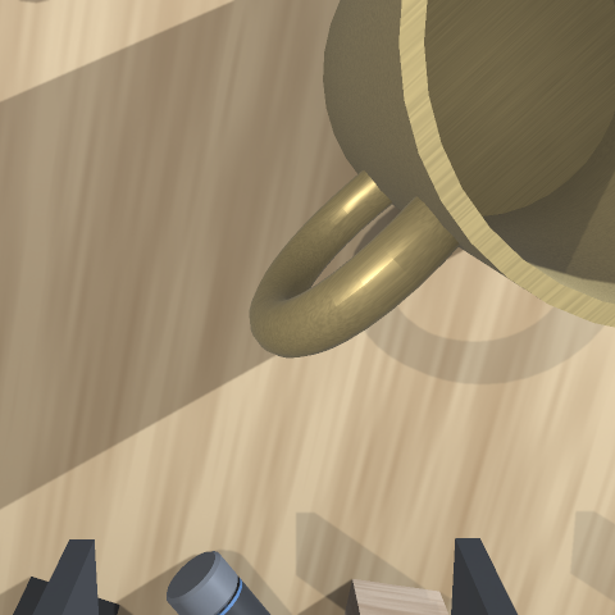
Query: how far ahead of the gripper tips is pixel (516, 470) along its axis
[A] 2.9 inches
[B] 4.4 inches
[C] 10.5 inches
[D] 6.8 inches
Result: A
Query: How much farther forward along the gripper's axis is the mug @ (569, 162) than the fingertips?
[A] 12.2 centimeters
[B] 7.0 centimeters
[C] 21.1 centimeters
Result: B
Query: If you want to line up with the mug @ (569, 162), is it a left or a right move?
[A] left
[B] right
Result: B
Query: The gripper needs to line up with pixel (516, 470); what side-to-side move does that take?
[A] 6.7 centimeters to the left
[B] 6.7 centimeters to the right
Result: B
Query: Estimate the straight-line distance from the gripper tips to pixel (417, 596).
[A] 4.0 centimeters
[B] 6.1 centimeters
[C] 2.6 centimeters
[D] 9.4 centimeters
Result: D
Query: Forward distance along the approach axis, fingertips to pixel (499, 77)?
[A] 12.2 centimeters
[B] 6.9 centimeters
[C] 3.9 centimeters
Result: B
